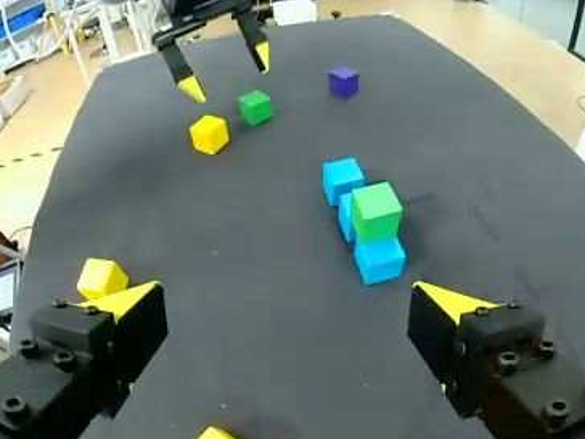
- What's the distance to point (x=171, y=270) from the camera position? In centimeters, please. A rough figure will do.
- That's 28 cm.
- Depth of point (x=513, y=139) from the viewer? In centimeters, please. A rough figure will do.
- Roughly 35 cm from the viewpoint.
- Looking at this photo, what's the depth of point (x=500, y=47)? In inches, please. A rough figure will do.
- Close to 87 in.
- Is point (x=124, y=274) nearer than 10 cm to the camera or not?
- no
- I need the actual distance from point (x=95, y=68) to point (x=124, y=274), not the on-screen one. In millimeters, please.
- I get 2999 mm.
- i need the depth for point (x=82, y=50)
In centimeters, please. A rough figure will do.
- 282 cm or so.
